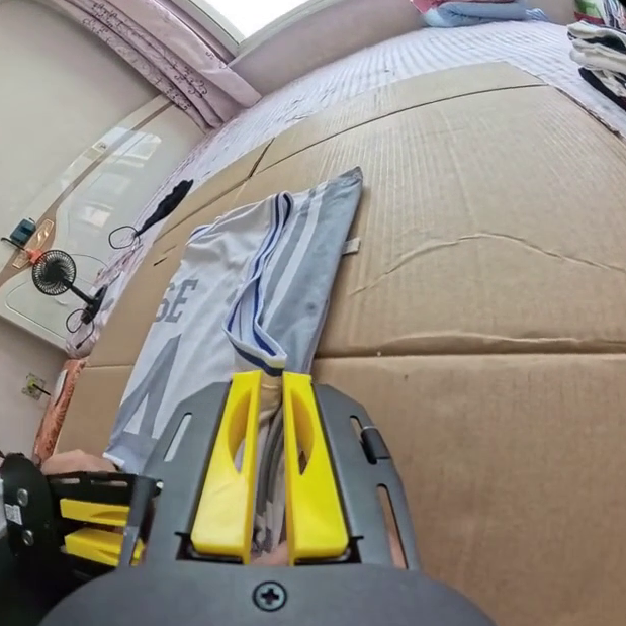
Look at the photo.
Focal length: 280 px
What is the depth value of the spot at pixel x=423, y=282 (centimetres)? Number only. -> 28.3
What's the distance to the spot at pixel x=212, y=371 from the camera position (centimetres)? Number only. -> 35.9
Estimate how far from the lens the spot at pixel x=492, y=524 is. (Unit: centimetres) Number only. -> 13.4
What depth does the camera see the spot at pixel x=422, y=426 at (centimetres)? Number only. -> 20.2
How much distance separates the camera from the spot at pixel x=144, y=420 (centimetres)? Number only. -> 39.8
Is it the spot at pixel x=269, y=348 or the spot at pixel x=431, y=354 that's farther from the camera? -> spot at pixel x=269, y=348
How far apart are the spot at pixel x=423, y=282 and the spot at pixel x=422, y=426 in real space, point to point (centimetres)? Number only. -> 14.4
